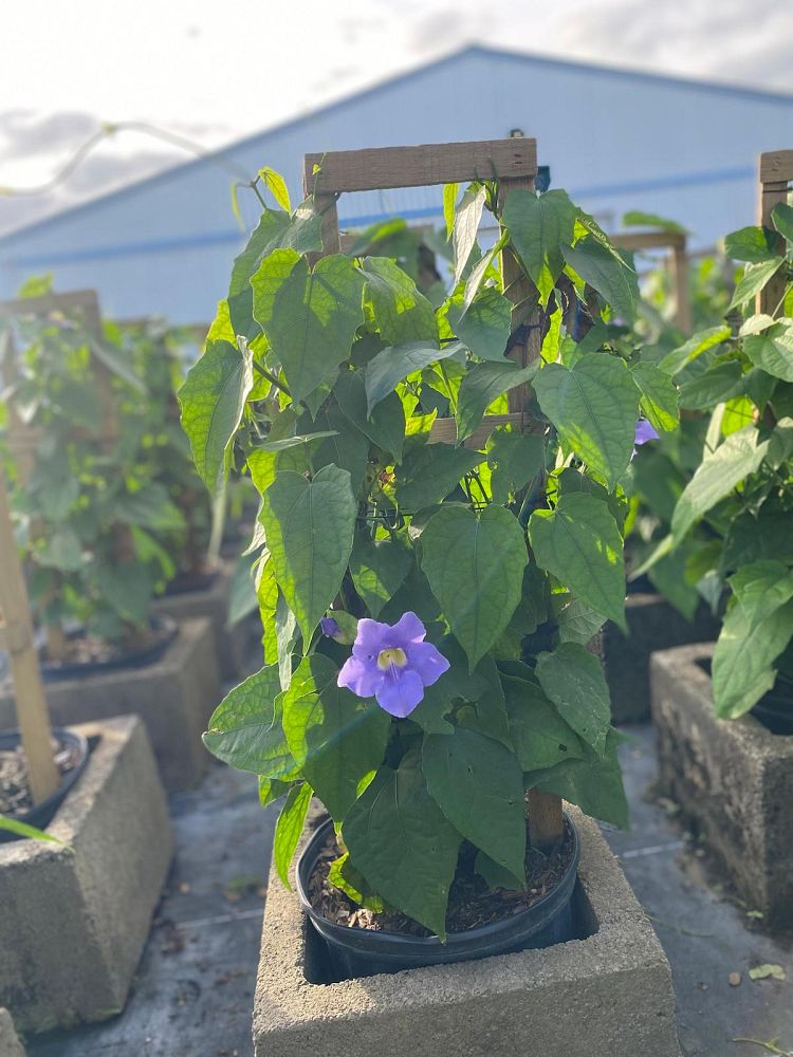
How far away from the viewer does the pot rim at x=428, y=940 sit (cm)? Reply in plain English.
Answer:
The pot rim at x=428, y=940 lies at roughly 126 cm from the camera.
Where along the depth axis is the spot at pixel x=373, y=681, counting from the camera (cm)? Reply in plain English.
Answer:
Measured from the camera, the spot at pixel x=373, y=681 is 117 cm away.
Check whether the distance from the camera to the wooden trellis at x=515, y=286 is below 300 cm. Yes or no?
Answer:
yes
